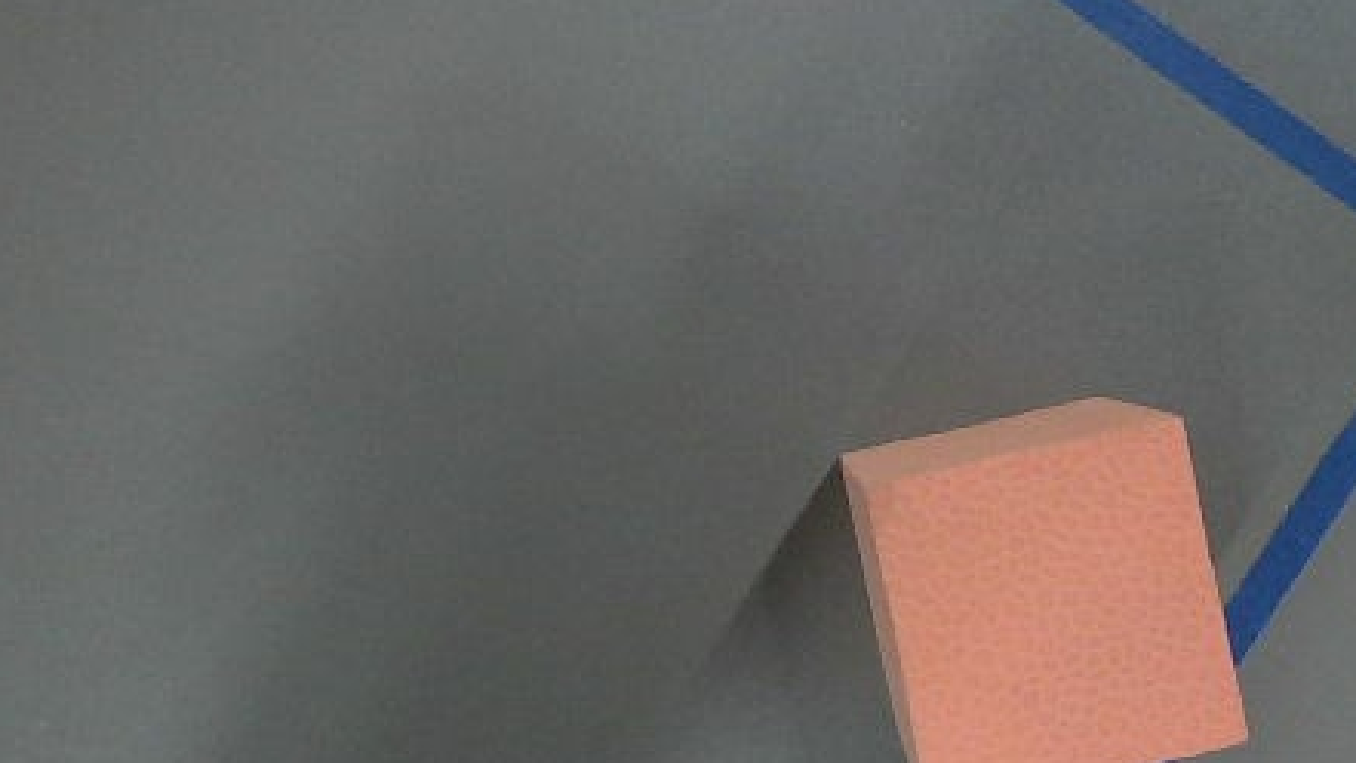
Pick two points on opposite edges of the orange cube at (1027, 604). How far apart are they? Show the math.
Real size ≈ 6.2 cm
Opposite edges: (881, 637), (1211, 563)
Apparent size = √((1211 - 881)² + (637 - 563)²) = 338 px
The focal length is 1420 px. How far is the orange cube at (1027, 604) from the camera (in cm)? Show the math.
Depth = focal length × real size / apparent size = 1420 × 6.2 / 338 = 26.0 cm
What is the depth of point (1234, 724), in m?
0.258
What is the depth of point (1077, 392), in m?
0.322
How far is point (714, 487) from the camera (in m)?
0.316
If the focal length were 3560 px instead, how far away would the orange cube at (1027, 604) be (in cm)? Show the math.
Depth = focal length × real size / apparent size = 3560 × 6.2 / 338 = 65.3 cm
